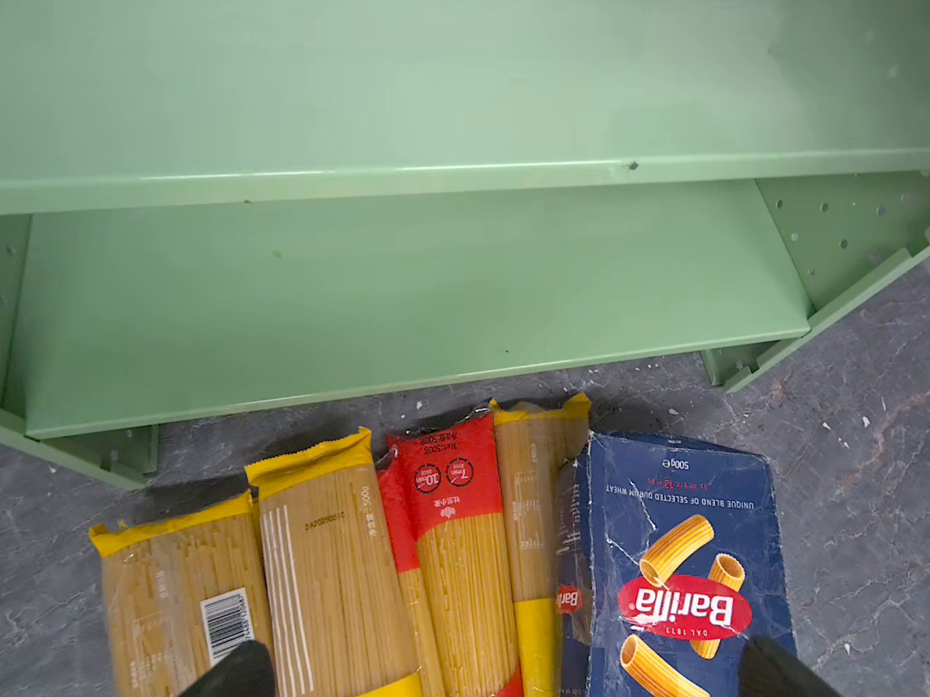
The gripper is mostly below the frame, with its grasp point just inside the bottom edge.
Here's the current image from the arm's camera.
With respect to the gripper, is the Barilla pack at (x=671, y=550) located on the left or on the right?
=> right
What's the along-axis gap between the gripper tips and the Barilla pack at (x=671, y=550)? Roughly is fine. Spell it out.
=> seventeen centimetres
